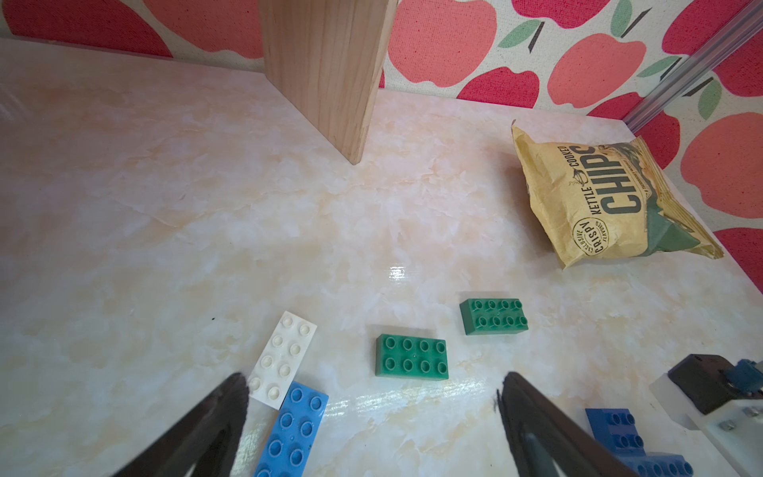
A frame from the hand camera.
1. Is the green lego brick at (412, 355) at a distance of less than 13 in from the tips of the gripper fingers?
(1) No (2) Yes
2
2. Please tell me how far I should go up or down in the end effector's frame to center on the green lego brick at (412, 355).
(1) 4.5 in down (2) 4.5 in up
1
